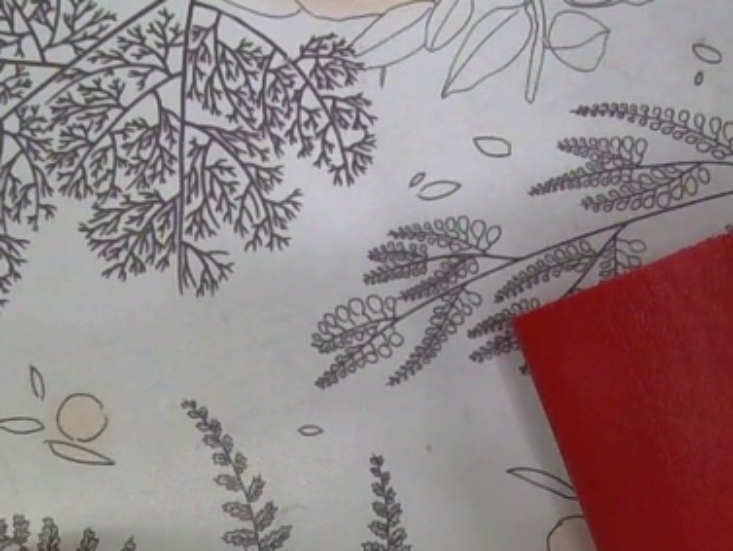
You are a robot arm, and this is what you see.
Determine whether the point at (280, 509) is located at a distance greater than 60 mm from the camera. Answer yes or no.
yes
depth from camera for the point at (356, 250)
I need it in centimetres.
approximately 11.2 cm
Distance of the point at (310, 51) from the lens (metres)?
approximately 0.117 m
